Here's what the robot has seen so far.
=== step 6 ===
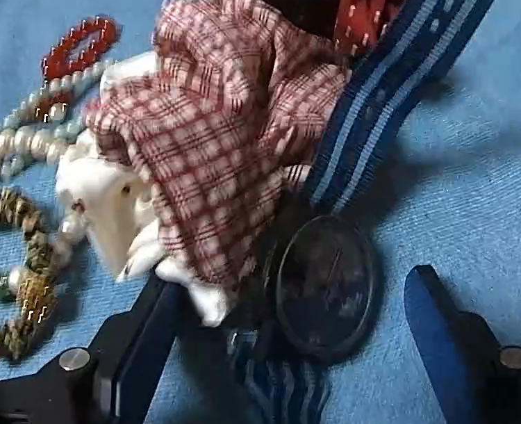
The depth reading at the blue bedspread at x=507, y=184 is 5.4 inches.
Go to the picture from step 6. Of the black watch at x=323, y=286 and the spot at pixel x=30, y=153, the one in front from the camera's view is the black watch at x=323, y=286.
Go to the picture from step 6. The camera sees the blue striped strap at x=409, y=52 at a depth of 3.3 inches.
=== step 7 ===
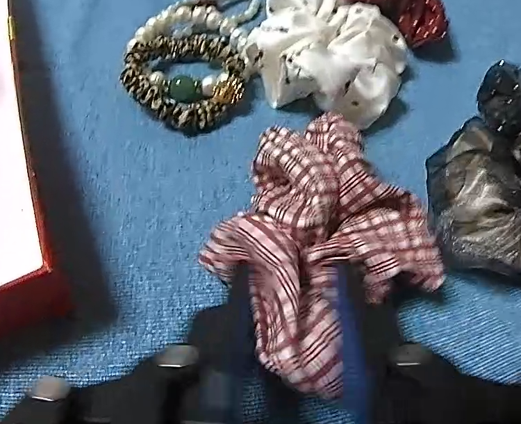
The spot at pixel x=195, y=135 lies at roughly 7.0 inches from the camera.
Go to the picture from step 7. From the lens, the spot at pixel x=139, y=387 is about 2.9 inches away.
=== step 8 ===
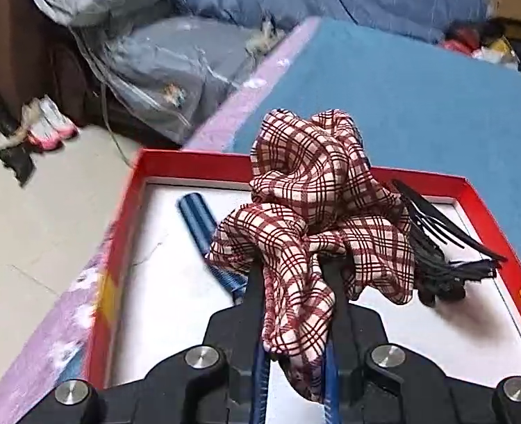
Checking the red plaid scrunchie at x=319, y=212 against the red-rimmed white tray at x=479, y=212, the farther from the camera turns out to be the red-rimmed white tray.
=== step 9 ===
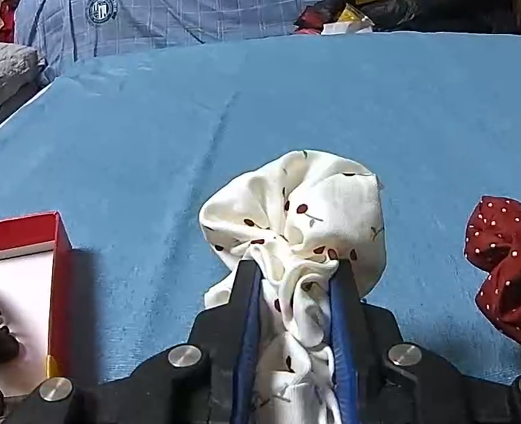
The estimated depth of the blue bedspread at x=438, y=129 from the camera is 13.6 inches.
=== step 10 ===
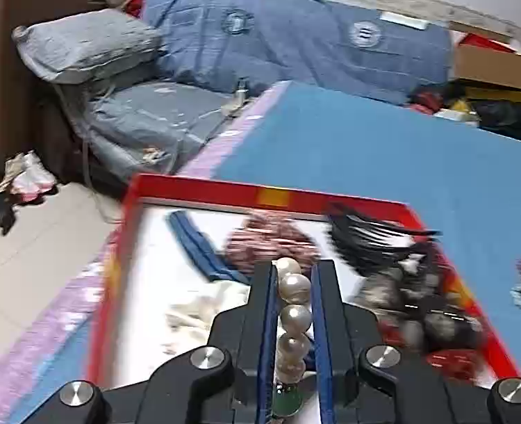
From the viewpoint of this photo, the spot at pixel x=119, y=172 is 63.0 inches away.
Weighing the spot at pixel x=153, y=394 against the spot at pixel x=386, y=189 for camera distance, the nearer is the spot at pixel x=153, y=394.
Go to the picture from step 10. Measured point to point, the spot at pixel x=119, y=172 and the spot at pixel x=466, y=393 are 64.9 inches apart.
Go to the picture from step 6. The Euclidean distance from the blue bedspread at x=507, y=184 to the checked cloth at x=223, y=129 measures 4.2 inches.
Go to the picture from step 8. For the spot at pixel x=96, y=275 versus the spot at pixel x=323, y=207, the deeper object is the spot at pixel x=96, y=275.
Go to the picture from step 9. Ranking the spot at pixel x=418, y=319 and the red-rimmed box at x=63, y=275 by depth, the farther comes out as the red-rimmed box at x=63, y=275.
